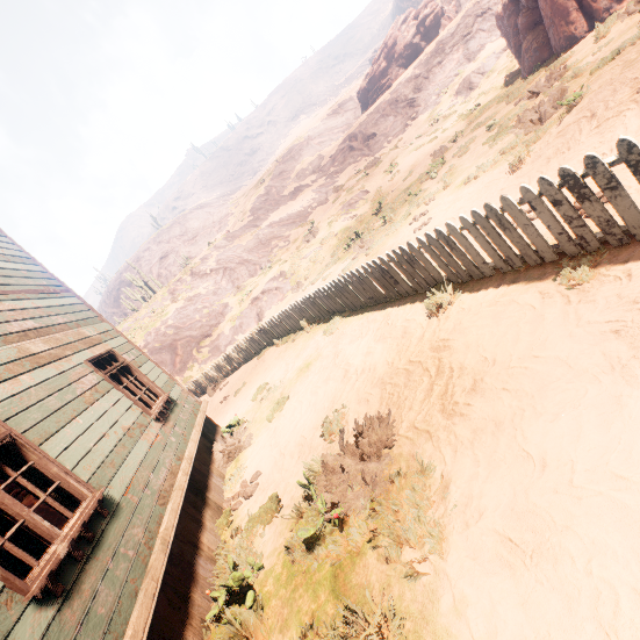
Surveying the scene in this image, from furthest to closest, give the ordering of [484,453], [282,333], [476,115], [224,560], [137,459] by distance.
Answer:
[476,115], [282,333], [137,459], [224,560], [484,453]

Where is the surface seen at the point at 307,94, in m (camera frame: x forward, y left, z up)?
(76.30, 2.60, 47.14)

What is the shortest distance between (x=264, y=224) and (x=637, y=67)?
33406 mm

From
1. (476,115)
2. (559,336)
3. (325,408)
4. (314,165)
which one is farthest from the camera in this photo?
(314,165)

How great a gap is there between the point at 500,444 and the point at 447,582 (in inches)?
42.5

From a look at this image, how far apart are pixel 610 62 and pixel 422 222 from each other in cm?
529

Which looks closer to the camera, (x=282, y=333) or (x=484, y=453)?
(x=484, y=453)

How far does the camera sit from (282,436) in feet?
22.5

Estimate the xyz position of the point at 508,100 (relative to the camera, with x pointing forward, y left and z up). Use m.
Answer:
(15.93, -8.34, 9.73)

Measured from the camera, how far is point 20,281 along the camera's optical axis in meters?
7.06

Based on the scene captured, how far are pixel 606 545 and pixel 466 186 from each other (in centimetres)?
1021

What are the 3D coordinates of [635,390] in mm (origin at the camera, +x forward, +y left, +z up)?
(2462, -2130, -475)

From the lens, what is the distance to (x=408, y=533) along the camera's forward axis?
2.94 meters

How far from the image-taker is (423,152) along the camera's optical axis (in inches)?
876

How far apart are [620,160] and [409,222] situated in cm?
979

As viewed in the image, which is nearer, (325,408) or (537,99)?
(325,408)

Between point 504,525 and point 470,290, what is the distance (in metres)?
3.63

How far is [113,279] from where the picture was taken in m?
68.2

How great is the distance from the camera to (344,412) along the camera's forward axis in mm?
5616

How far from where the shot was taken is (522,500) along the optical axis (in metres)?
2.55

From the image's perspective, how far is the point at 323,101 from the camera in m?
71.5

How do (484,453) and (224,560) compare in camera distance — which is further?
(224,560)

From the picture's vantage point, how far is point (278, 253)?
30934 mm
